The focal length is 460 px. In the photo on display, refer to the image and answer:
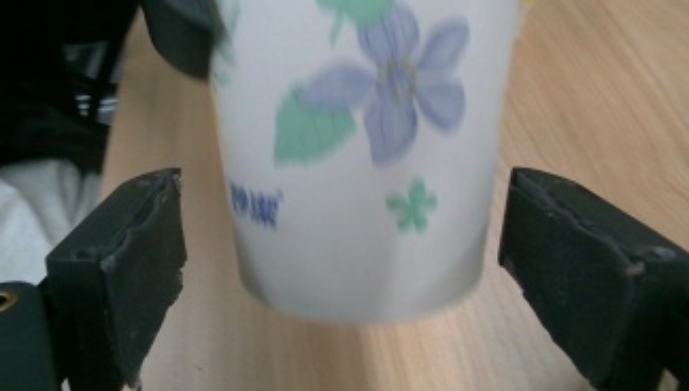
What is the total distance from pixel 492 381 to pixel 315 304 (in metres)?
0.132

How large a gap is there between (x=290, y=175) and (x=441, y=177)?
0.093 ft

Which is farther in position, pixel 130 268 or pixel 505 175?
pixel 505 175

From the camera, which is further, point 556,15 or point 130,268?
point 556,15

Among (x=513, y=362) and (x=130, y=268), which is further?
(x=513, y=362)

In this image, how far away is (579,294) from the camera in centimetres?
7.9

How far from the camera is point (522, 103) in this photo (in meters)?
0.280

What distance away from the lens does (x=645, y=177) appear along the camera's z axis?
247mm

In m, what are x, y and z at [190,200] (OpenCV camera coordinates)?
(-0.088, 0.003, 0.258)

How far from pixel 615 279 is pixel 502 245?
3.2 cm

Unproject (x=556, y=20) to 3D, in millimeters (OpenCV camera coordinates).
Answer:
(143, -119, 319)

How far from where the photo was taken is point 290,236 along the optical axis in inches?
3.61

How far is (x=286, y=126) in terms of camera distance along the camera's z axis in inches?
3.31

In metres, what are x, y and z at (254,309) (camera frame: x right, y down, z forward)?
(-0.044, 0.054, 0.221)

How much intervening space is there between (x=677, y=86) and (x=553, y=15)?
3.46 inches

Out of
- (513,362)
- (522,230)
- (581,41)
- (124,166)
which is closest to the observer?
(522,230)

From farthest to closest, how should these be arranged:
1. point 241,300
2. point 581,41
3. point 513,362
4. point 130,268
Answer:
point 581,41 > point 241,300 > point 513,362 > point 130,268

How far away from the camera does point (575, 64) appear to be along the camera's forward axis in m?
0.295

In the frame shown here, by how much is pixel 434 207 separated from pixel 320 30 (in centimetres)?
3.9

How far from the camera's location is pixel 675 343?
7.0cm

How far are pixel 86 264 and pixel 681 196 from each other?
0.267 m

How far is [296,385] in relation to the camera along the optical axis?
0.661ft

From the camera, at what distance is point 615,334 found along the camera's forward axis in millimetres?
72
